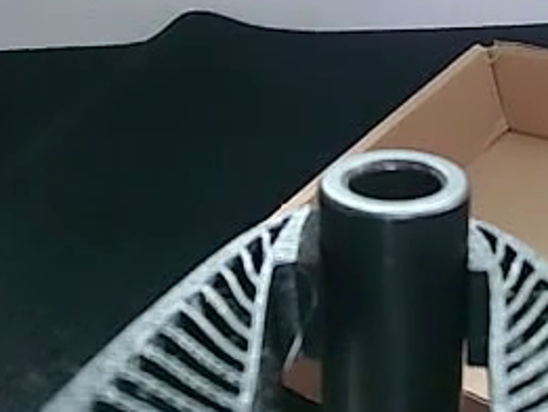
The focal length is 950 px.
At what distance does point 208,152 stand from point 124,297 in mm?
98

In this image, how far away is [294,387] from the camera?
31.1 centimetres

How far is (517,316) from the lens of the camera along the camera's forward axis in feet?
0.363

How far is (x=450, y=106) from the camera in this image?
1.202ft

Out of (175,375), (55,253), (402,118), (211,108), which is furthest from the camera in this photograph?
(211,108)

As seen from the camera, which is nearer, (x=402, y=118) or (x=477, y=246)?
(x=477, y=246)

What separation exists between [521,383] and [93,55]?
0.528m

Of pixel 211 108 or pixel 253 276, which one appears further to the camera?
pixel 211 108

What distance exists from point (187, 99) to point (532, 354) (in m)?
0.418

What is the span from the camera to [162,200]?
43.0 cm

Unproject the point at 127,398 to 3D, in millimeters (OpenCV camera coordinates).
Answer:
(-14, 18, 98)

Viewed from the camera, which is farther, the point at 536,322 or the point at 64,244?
the point at 64,244

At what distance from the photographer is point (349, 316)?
12.5cm

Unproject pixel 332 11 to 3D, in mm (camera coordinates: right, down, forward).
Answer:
(32, -108, 527)

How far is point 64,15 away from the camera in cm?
60.9

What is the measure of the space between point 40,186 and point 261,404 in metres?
0.386

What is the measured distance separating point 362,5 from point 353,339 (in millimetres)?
411

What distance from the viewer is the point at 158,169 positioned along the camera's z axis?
1.492 ft

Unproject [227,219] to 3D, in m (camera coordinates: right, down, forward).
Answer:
(-0.019, 0.005, 0.404)

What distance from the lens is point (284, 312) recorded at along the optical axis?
119 millimetres

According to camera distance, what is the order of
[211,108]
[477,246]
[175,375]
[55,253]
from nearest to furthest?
1. [175,375]
2. [477,246]
3. [55,253]
4. [211,108]

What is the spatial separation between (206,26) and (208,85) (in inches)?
2.66

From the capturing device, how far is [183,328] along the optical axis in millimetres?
110
